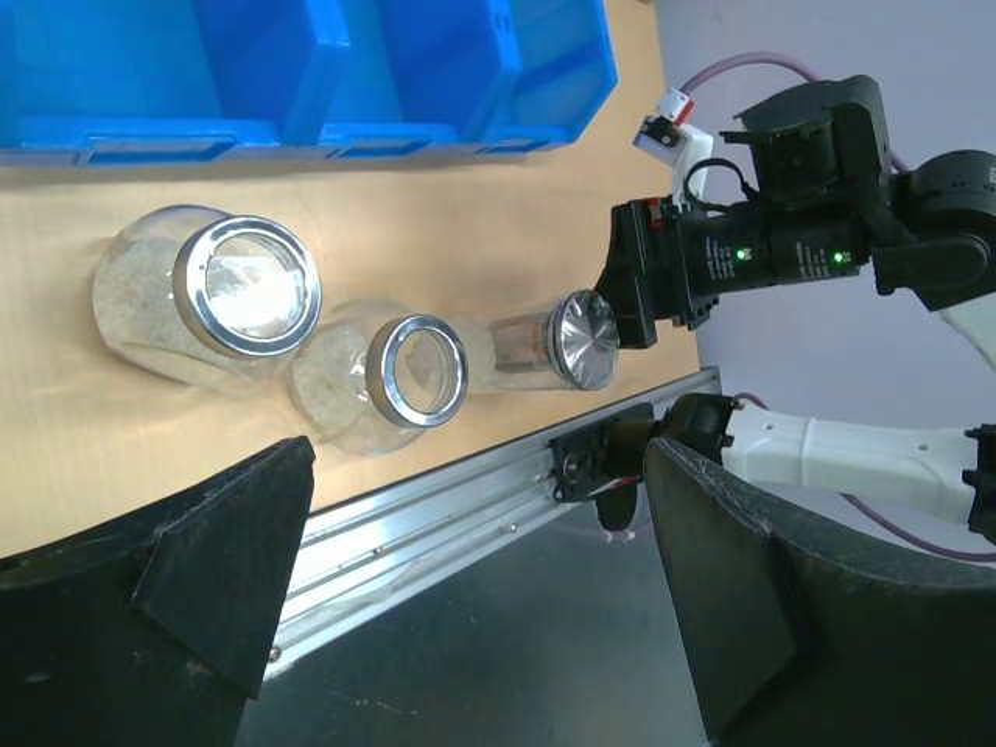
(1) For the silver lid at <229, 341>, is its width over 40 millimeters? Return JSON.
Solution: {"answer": true}
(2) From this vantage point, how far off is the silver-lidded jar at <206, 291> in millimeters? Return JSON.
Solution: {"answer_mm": 273}
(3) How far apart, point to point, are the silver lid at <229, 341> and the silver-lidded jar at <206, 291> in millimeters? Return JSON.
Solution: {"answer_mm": 24}
